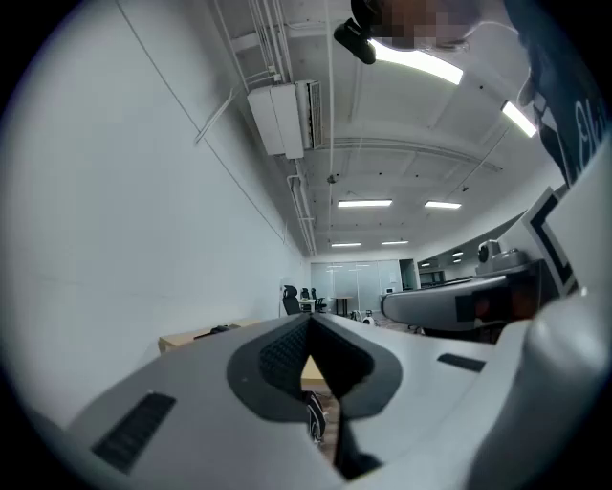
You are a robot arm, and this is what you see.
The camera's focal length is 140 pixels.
please estimate depth for point (319, 175)
(in meters)
Answer: 2.87 metres
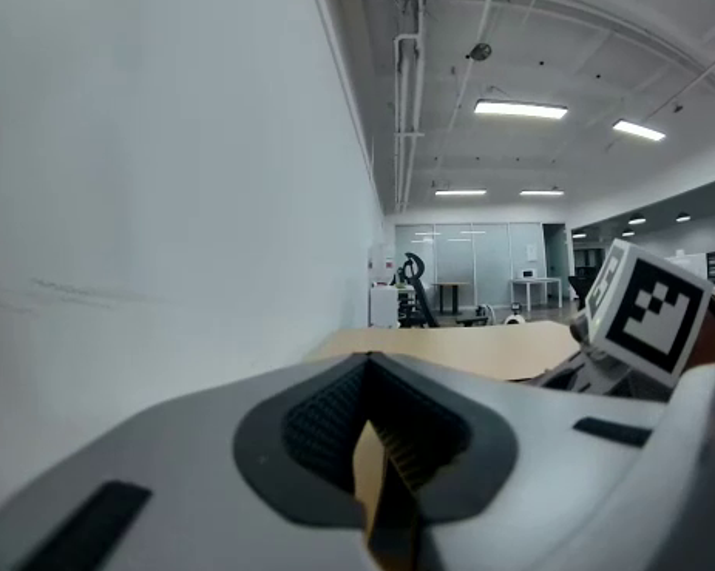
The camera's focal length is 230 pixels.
please estimate depth for point (406, 224)
(in meters)
Answer: 4.85 metres
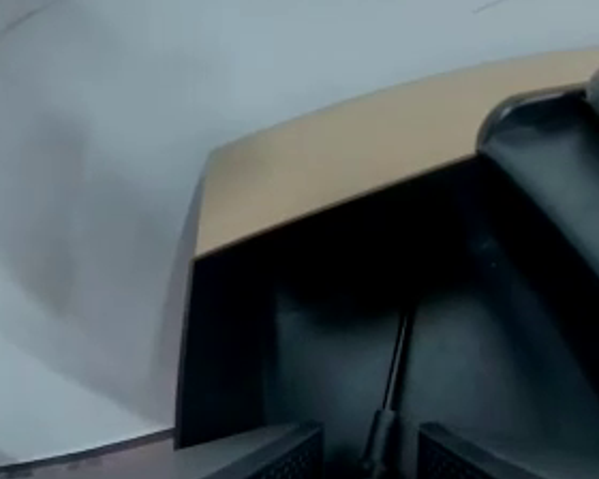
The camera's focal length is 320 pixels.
please estimate depth for point (529, 31)
(in meters)
Answer: 0.31 metres
